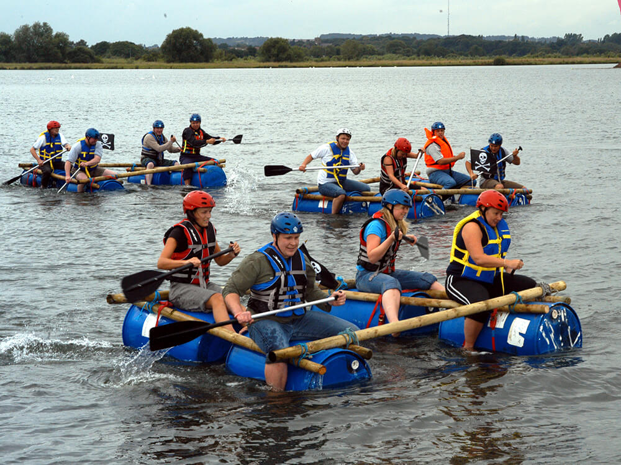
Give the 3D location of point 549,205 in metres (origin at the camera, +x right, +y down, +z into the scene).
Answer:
(5.88, -0.66, 18.86)

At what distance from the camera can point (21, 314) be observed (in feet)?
35.7

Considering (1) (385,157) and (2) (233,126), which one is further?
(2) (233,126)

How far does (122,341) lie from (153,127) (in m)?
12.3

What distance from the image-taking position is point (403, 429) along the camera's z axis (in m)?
7.34

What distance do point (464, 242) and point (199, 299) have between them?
3053mm

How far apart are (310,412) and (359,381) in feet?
2.68

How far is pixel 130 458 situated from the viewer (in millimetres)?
6844

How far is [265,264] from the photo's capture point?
7.78 m

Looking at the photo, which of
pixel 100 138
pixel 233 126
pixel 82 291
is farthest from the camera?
pixel 233 126

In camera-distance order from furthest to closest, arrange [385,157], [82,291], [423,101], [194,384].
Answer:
[423,101] → [385,157] → [82,291] → [194,384]

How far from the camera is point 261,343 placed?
7.82 m

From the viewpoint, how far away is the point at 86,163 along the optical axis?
20375 mm

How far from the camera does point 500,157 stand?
57.9 ft

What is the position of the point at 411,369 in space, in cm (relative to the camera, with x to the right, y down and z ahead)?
(115, 157, 877)

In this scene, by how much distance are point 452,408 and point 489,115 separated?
139 feet

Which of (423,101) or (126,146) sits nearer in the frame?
(126,146)

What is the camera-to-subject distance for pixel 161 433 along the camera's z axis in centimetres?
730

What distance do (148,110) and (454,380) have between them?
171 ft

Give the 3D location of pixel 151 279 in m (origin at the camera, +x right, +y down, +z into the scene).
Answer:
(-1.75, 0.51, 8.42)

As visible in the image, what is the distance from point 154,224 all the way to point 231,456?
1089cm

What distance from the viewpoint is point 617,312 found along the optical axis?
10.7 metres

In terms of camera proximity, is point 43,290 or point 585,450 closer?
point 585,450
